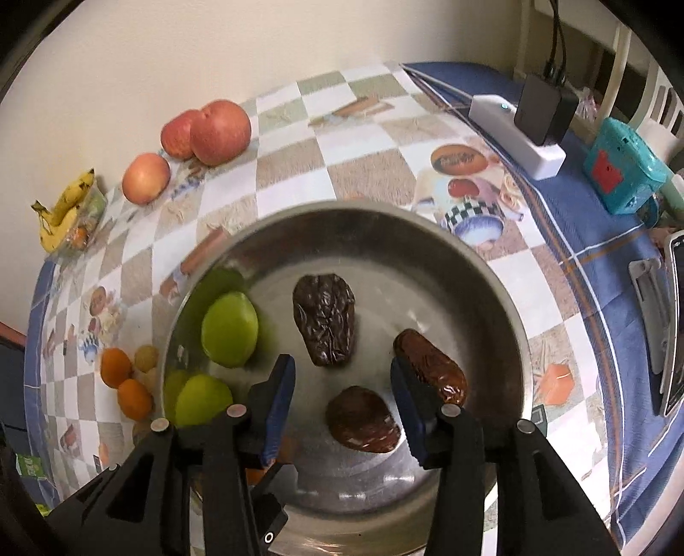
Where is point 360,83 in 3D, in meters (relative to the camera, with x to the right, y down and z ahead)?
(0.027, -0.285, 0.271)

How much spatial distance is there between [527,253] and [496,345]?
8.6cm

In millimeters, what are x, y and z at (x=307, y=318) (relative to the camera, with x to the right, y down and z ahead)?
(-18, 14, 146)

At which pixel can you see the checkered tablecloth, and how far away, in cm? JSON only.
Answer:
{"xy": [364, 171], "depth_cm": 20.1}

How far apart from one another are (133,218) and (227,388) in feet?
0.980

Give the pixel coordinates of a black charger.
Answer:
(545, 111)

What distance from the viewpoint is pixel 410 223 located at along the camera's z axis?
152 millimetres

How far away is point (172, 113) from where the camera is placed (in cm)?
28.9

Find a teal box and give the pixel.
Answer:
(624, 171)

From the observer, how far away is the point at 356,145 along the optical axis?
214 millimetres

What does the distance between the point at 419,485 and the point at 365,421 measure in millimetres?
63

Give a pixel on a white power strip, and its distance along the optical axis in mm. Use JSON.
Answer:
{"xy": [517, 137], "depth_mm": 173}

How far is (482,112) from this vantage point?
200 mm

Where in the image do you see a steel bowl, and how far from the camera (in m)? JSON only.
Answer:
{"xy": [492, 274], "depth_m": 0.128}

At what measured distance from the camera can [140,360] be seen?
0.553 ft

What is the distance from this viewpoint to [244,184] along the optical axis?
0.228m

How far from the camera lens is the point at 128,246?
0.246 meters

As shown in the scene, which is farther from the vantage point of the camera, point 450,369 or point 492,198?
point 492,198

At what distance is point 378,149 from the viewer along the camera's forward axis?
0.679ft

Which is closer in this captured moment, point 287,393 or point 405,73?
point 287,393

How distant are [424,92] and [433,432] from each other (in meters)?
0.363

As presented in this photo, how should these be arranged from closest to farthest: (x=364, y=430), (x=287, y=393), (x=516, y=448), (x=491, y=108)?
(x=516, y=448) < (x=287, y=393) < (x=364, y=430) < (x=491, y=108)
